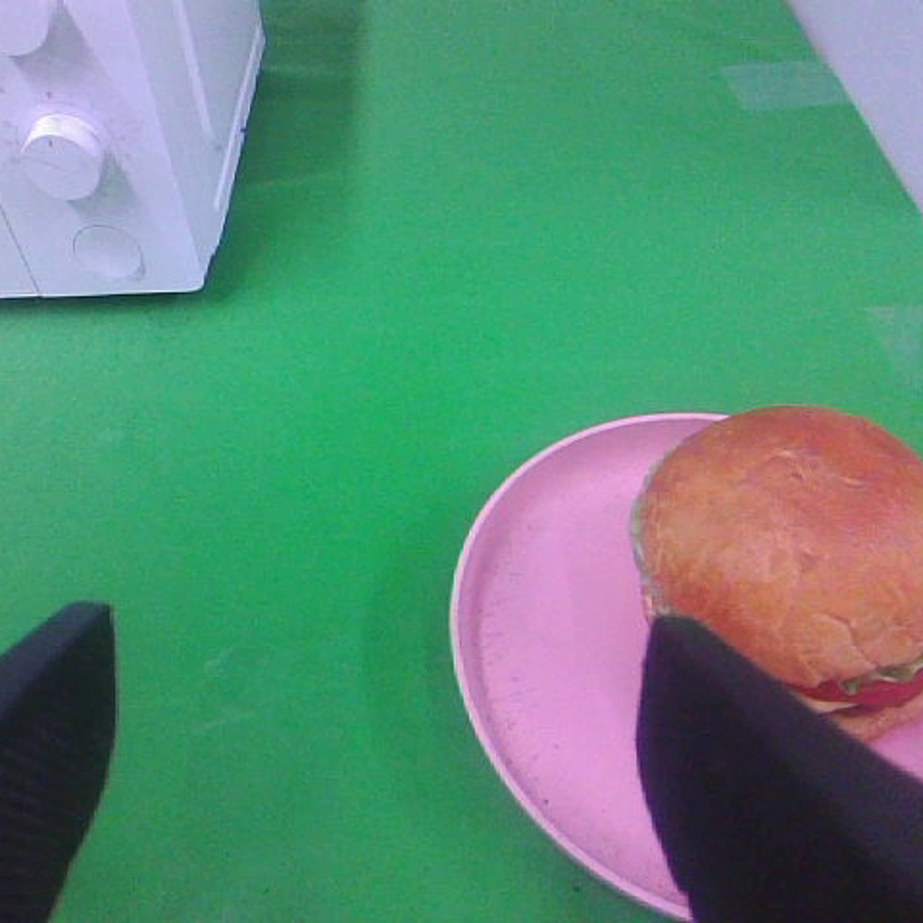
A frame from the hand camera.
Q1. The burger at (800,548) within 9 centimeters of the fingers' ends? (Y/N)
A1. N

